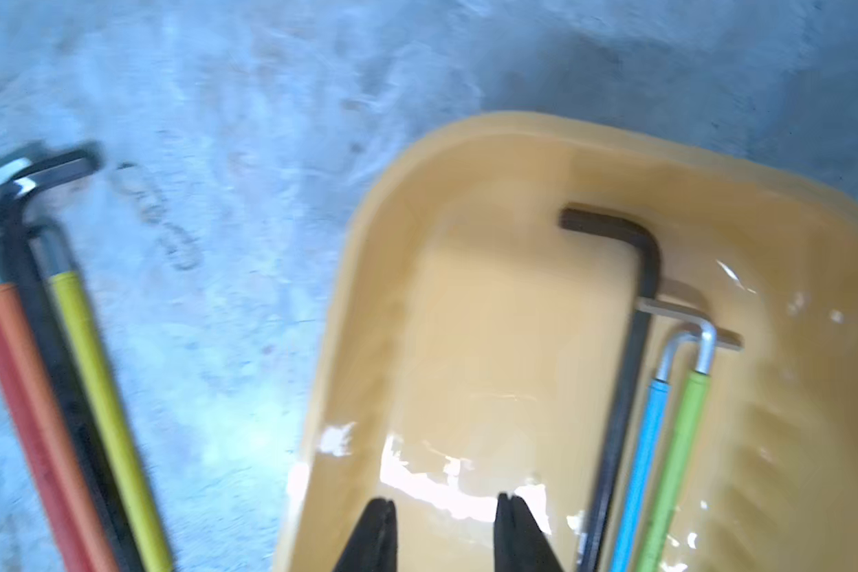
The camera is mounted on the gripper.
<question>How much reach is still needed along the approach axis to get level with the green hex key seen at (x=671, y=491) (millimetres)? Digits only.</question>
<answer>62</answer>
<question>How much left-right adjustment before the fingers are lined up with the green hex key seen at (x=671, y=491) (millimetres)? Digits only. Use signs: + is right.</question>
<answer>93</answer>
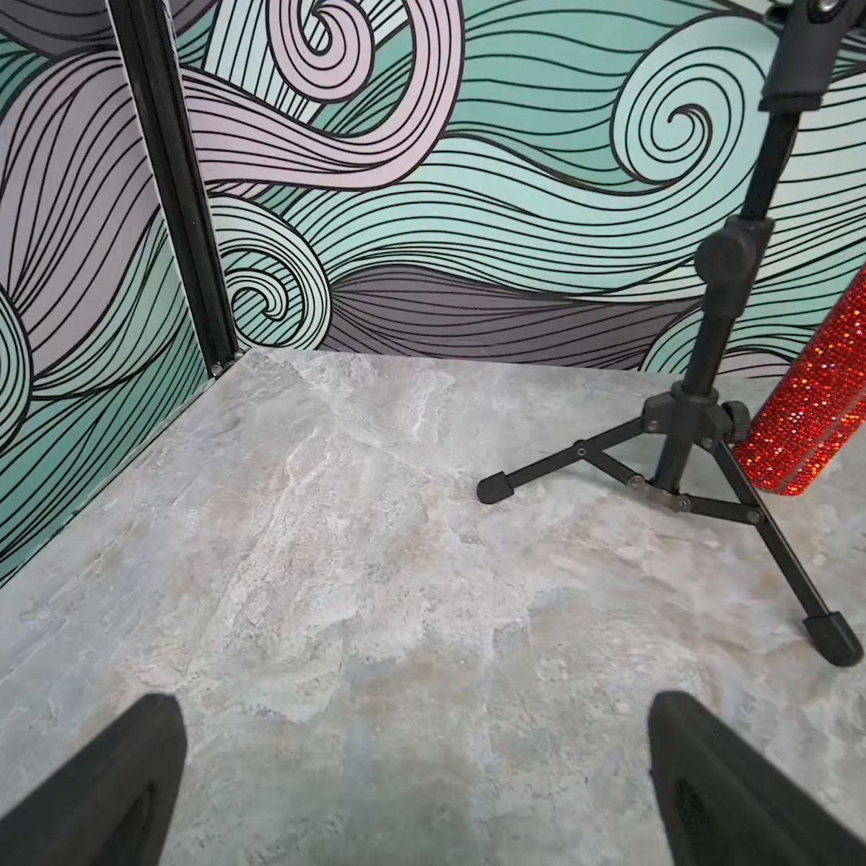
<question>How much reach is still needed along the approach axis to get level with the black tripod seen at (x=682, y=449) (millimetres)? Digits only.</question>
<answer>176</answer>
<question>How much left-right adjustment before the fingers are lined up with the black tripod seen at (x=682, y=449) (millimetres)? Digits only. Positive means right.</question>
<answer>150</answer>
